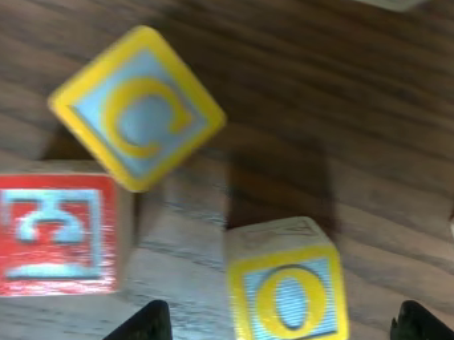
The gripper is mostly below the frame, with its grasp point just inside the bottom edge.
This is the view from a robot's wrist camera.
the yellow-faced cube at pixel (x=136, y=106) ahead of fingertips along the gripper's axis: 3 cm
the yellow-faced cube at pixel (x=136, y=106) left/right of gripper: left
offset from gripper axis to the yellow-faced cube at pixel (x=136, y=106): 3 cm left / 4 cm up
